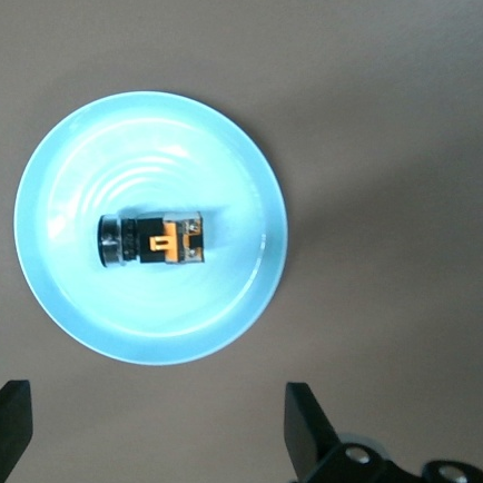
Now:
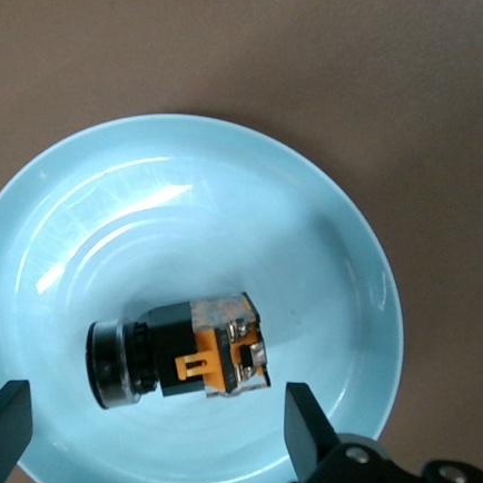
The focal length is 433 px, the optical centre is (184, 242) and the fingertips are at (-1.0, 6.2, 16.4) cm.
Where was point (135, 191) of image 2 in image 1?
[138, 139]
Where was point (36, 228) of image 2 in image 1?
[71, 155]
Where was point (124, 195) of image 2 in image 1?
[131, 140]
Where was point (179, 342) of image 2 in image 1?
[154, 228]
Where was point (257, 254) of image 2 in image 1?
[209, 188]
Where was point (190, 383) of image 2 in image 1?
[157, 253]
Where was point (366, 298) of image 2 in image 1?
[269, 227]
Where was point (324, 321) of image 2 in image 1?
[244, 237]
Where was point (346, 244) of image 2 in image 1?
[263, 191]
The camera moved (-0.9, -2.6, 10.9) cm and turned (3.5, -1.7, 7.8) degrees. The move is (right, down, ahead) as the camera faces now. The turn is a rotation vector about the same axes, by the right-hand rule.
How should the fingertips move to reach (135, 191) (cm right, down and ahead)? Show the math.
Match in image 1: (138, 139)
Lens distortion: small, but the shift is too small to rely on once the turn is undone
Depth by eye ≈ 18.1 cm
Right of the camera = (x - centre x) · depth / focal length = (135 - 184) · 18.1 / 433 = -2.0 cm
Down from the camera = (y - centre y) · depth / focal length = (191 - 242) · 18.1 / 433 = -2.1 cm
From the fingertips = (right, down, depth) - fingertips = (-2.0, -2.1, 18.1) - (-1.0, 6.2, 16.4) = (-1.0, -8.3, 1.7) cm
Between the fingers? no
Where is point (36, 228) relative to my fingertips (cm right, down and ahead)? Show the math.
Match in image 1: (71, 155)
Lens distortion: small
Without the rotation = (71, 155) rotated by (-3.5, 1.7, -7.8) degrees = (77, 198)
Parallax in x = 77 - 36 = 41 px
Pixels from centre = 77 - 184 = -107 px
Depth = (focal length · move right - pixels from centre · move ahead) / parallax = (433 · (-0.9) - (-107) · 10.9) / 41 = (-389.7 - (-1166.3)) / 41 = 776.6 / 41 = 18.9 cm
Right of the camera = (x - centre x) · depth / focal length = (36 - 184) · 18.9 / 433 = -6.5 cm
Down from the camera = (y - centre y) · depth / focal length = (228 - 242) · 18.9 / 433 = -0.6 cm
From the fingertips = (right, down, depth) - fingertips = (-6.5, -0.6, 18.9) - (-1.0, 6.2, 16.4) = (-5.5, -6.8, 2.5) cm
Between the fingers? no
